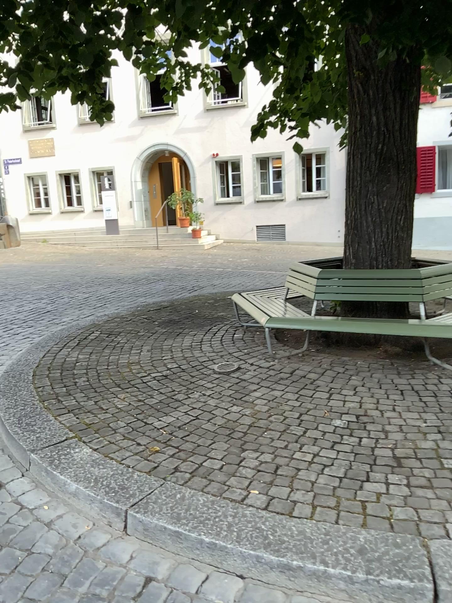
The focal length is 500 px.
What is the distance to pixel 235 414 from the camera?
125 inches

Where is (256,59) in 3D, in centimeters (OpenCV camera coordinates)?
(26, -215, 446)

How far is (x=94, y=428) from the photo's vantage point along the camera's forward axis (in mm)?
2992

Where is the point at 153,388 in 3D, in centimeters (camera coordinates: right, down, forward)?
(-54, 65, 368)

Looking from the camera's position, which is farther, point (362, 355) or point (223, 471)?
point (362, 355)

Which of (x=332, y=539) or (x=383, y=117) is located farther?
(x=383, y=117)

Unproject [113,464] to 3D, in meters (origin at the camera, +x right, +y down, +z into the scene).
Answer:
(-0.58, 0.84, 2.55)

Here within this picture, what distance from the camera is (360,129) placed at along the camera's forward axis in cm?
441

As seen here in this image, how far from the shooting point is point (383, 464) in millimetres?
2500

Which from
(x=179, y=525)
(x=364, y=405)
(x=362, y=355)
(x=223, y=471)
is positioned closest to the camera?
(x=179, y=525)

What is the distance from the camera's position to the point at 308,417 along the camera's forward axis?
10.1 ft

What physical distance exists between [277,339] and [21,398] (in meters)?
2.31

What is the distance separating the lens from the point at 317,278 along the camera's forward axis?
14.6 ft

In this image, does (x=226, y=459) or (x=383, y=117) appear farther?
(x=383, y=117)

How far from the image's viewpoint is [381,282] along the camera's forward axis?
416 cm

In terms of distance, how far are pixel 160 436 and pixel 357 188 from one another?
2859 millimetres

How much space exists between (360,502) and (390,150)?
3.18 meters

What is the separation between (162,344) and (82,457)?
2.26 m

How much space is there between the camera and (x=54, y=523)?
2260 millimetres

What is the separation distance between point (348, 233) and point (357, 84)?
1.29 meters

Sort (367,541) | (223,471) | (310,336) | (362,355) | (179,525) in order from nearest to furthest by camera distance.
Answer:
(367,541) < (179,525) < (223,471) < (362,355) < (310,336)

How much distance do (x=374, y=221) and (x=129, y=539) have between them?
3390mm

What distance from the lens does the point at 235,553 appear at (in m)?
1.93
